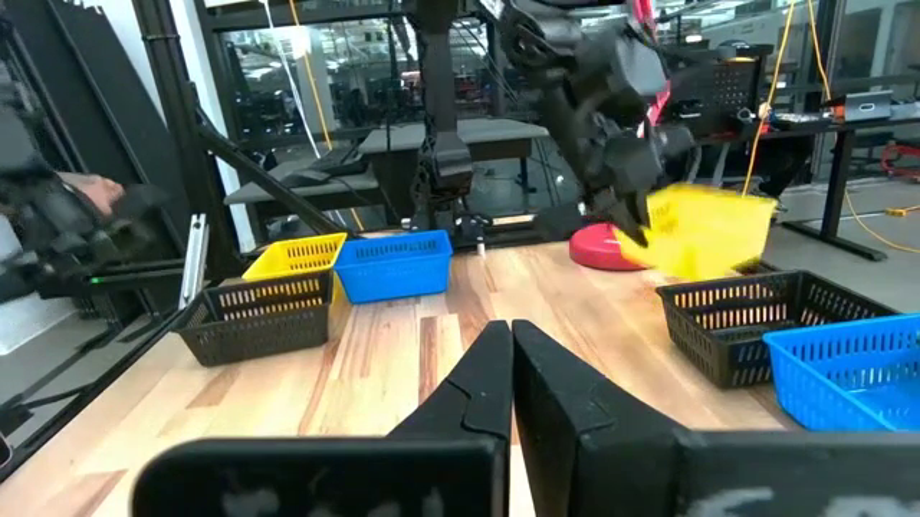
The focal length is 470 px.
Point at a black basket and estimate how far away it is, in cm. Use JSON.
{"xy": [250, 320], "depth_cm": 47.3}
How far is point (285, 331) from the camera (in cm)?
48.6
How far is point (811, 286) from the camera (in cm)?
44.3
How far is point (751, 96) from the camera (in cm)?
225.4
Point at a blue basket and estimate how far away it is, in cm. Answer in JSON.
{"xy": [391, 267], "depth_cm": 58.0}
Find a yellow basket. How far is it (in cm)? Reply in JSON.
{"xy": [707, 231], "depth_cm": 51.9}
